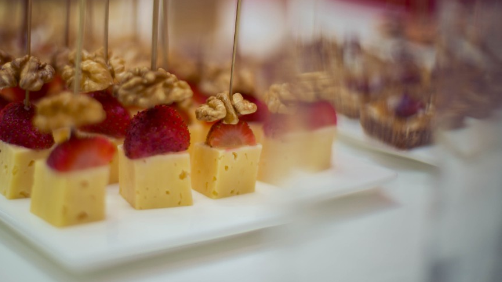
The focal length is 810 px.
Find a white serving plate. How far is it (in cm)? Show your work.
Position in the image: (379, 146)
Edges: (337, 126), (437, 162)
Size in the image = sqrt((437 - 337)**2 + (162 - 126)**2) = 106 px
Actual size ~ 4.9 cm
Distance = focal length * actual size / size in the image = 810 * 4.9 / 106 = 37.4 cm
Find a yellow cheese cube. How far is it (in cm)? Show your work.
Position in the image: (69, 194)
Edges: (32, 194), (105, 196)
Size in the image = sqrt((105 - 32)**2 + (196 - 194)**2) = 73 px
Actual size ~ 2.5 cm
Distance = focal length * actual size / size in the image = 810 * 2.5 / 73 = 27.7 cm
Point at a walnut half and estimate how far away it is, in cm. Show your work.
Position in the image: (149, 87)
Edges: (113, 85), (191, 90)
Size in the image = sqrt((191 - 113)**2 + (90 - 85)**2) = 78 px
Actual size ~ 2.8 cm
Distance = focal length * actual size / size in the image = 810 * 2.8 / 78 = 29.1 cm
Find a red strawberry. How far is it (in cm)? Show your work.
Position in the image: (81, 153)
Edges: (47, 160), (115, 147)
Size in the image = sqrt((115 - 47)**2 + (160 - 147)**2) = 69 px
Actual size ~ 2.3 cm
Distance = focal length * actual size / size in the image = 810 * 2.3 / 69 = 27.0 cm
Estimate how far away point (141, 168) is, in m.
0.297
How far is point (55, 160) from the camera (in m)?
0.275
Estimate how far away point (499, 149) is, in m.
0.219
